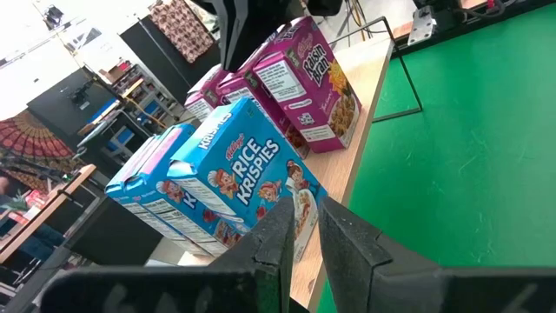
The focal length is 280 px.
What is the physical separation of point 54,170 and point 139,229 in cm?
100.0

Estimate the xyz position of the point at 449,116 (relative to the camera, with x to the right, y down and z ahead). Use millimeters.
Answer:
(270, -69, 447)

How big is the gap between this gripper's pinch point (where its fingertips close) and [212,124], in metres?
0.115

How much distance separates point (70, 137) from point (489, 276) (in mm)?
3639

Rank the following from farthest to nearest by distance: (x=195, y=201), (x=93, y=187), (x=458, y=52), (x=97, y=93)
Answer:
(x=97, y=93), (x=93, y=187), (x=458, y=52), (x=195, y=201)

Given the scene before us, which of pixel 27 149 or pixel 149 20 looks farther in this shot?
pixel 149 20

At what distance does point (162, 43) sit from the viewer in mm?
5117

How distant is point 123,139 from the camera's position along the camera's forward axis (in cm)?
324.7

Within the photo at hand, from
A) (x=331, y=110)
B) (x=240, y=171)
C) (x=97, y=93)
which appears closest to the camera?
(x=240, y=171)

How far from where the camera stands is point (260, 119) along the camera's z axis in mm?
211

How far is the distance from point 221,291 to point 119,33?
5613mm

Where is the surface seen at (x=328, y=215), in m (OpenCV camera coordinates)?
(0.015, 0.017, 0.088)

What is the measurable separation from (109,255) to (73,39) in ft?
11.698

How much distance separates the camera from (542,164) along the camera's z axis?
31.6cm

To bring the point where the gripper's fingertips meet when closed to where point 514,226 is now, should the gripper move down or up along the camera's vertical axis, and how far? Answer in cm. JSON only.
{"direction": "down", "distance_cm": 5.1}

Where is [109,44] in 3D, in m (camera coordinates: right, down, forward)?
(-2.734, -1.822, 4.447)

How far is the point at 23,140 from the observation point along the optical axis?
2893 mm

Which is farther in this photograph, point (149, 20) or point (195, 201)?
point (149, 20)

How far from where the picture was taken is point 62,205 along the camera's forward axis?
2384mm

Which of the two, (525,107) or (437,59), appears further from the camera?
(437,59)

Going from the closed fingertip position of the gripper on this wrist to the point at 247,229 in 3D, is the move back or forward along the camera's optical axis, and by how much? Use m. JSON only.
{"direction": "forward", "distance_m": 0.098}

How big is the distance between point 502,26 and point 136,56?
17.849 ft

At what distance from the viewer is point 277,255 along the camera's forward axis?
0.205 feet

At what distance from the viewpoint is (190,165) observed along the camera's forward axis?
176 millimetres

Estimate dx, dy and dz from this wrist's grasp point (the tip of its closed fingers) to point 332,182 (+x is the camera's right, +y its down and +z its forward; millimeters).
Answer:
(41, 3, 166)

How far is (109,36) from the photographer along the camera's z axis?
445.3 cm

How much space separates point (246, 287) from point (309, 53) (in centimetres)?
25.7
